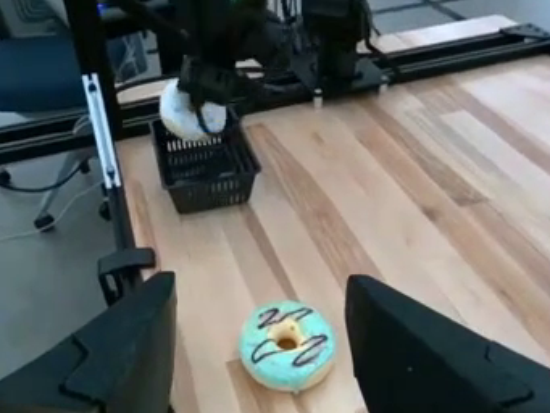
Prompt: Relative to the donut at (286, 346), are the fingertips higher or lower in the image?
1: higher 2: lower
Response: 1

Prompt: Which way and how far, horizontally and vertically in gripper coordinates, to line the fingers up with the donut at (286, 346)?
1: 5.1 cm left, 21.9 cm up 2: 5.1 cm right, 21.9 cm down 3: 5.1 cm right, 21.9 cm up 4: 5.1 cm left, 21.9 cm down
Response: 2

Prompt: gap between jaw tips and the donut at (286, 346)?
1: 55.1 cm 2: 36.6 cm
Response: 2

